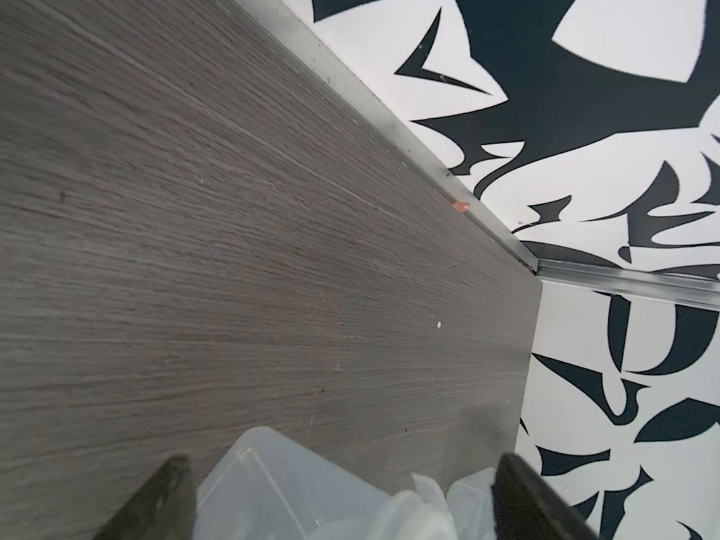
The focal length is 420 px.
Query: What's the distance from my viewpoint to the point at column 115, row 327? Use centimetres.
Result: approx. 16.0 cm
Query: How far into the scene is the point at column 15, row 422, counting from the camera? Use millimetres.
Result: approx. 137 mm
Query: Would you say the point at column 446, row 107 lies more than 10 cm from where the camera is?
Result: yes
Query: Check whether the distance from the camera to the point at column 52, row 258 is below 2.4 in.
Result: no
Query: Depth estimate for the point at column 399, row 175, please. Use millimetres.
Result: approx. 321 mm
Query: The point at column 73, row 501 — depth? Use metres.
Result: approx. 0.157 m
